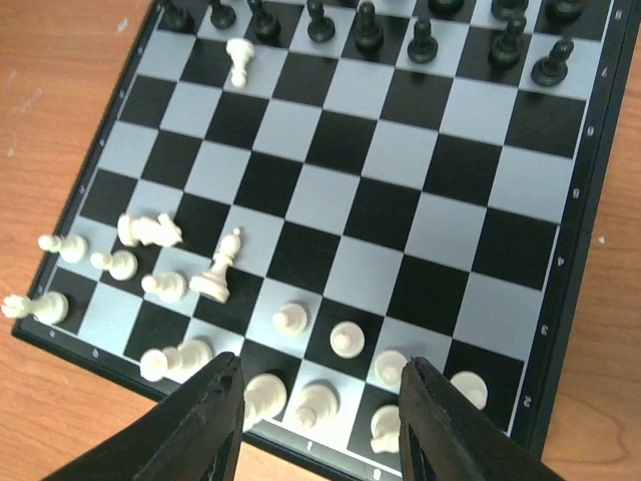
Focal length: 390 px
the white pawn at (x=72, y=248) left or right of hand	left
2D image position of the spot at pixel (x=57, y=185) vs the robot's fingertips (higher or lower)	higher
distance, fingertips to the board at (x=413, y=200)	0.12 meters
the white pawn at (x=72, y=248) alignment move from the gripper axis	left: 0.14 meters, then down: 0.03 meters
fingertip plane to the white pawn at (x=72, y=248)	0.12 meters
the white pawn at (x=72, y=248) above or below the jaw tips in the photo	above
